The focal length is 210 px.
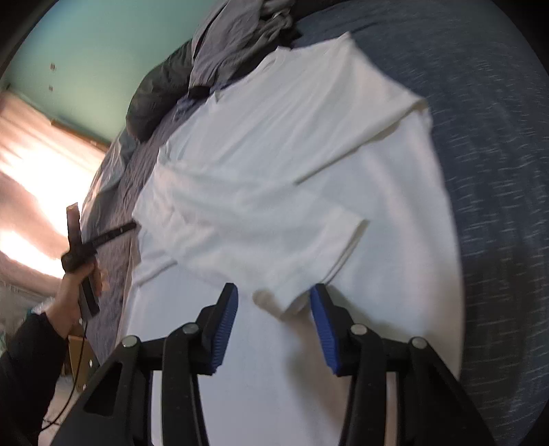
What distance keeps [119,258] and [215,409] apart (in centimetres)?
44.7

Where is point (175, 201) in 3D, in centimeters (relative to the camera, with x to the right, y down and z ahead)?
(-14.0, -4.6, 27.0)

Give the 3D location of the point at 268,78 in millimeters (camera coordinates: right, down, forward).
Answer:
(-11, -246, 264)

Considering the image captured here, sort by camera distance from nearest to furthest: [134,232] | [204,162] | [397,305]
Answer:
1. [397,305]
2. [204,162]
3. [134,232]

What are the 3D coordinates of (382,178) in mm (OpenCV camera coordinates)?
(65, -34, 113)

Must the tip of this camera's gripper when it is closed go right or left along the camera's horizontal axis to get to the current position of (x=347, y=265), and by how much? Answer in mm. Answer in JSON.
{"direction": "right", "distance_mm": 39}

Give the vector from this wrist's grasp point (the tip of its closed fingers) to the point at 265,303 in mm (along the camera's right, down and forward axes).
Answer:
(-7, 9, 6)

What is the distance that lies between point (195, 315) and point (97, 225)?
1.054 m

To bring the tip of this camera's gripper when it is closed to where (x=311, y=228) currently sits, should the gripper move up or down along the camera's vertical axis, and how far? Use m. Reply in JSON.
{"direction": "up", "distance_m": 0.041}

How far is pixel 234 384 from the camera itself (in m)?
0.127

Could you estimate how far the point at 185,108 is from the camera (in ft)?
1.640

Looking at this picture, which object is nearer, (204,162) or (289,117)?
(289,117)

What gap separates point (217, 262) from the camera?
179 millimetres

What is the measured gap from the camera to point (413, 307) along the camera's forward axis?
81mm

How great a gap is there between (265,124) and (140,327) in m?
0.321

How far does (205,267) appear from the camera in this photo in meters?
0.187

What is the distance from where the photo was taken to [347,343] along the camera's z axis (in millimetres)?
69

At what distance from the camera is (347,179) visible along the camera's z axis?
0.420 feet

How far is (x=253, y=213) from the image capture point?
170 millimetres

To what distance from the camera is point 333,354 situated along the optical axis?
6.7cm

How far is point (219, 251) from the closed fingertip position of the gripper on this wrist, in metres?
0.075

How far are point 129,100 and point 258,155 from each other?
152.3cm

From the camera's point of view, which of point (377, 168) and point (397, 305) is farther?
point (377, 168)

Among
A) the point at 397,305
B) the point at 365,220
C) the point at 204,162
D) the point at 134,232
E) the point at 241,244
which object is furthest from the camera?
the point at 134,232

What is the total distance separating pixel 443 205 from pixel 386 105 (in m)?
0.085

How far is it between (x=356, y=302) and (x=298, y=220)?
0.066m
